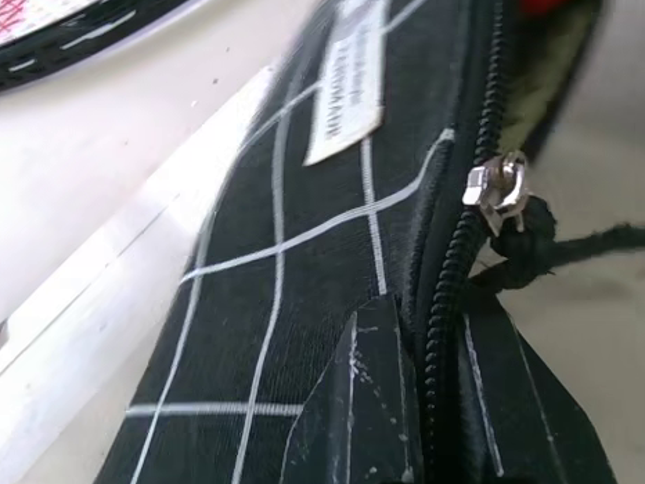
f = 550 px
depth of the pouch at 327,263
Use m. Use a full sentence. -> From where the picture was taken, the pouch at 327,263 is about 0.122 metres away.
Is the spot at 339,87 less than 0.3 metres from the camera? -> yes
I wonder if the spot at 438,463 is further away from the camera than the spot at 108,408. -> no
Estimate the distance between the camera and the spot at 587,354. Use m. Use a full sentence. -> Relative to the camera, the spot at 587,354 sits at a depth of 0.117 metres.
Measure the spot at 438,463 to the pouch at 327,263, straight line. Use m. Use a full sentence. -> The distance of the spot at 438,463 from the pouch at 327,263 is about 0.063 metres.
For my depth test, please say which of the spot at 238,192 and the spot at 291,273 is the farther object. Use a full sentence. -> As for the spot at 238,192 and the spot at 291,273, the farther away is the spot at 238,192.
Find the real distance, not the image one, between the spot at 339,87 and the spot at 238,192. Use m. Use a full sentence. -> A straight line from the spot at 339,87 to the spot at 238,192 would be 0.047 metres long.
